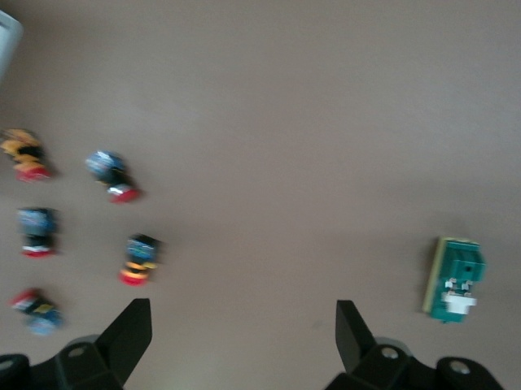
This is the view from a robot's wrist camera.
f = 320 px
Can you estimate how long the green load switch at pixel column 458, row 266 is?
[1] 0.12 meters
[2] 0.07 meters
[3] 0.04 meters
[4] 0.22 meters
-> 1
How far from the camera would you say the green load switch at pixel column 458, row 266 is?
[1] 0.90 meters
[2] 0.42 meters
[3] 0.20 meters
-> 2
